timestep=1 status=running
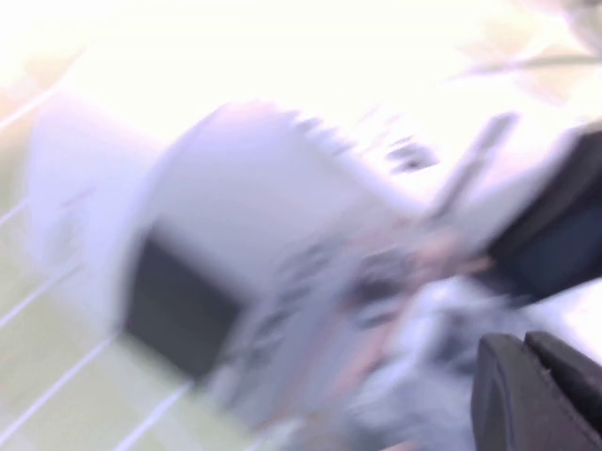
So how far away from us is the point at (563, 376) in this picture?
I'd estimate 94 mm.
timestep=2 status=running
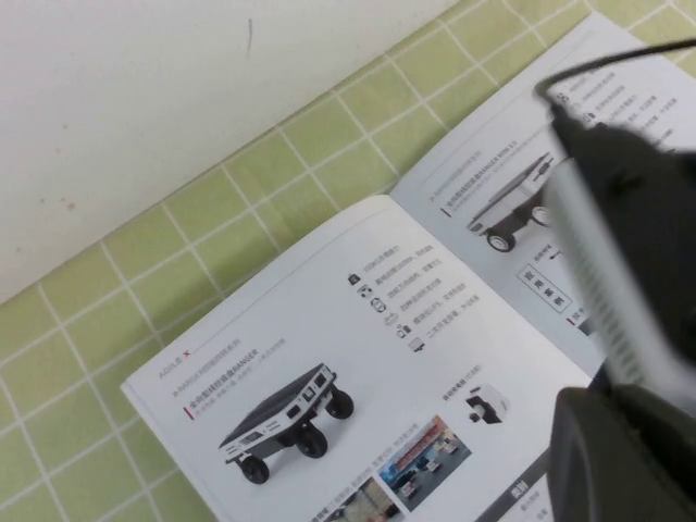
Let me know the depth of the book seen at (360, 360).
419 mm from the camera.
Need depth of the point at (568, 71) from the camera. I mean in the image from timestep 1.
I'd estimate 342 mm.
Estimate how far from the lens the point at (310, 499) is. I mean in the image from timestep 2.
388 mm, roughly.
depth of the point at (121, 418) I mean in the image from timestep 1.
Looks like 261 mm.
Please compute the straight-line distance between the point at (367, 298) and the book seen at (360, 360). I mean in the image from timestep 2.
roughly 42 mm
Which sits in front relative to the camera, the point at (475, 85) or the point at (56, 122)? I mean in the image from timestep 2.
I'd say the point at (56, 122).
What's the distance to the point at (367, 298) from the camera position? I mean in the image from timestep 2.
Estimated at 434 mm.
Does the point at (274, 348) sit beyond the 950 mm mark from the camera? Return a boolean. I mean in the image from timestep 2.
false
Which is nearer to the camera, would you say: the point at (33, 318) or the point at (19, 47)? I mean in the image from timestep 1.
The point at (33, 318) is closest.
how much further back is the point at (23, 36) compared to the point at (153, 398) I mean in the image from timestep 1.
The gap is 66 mm.
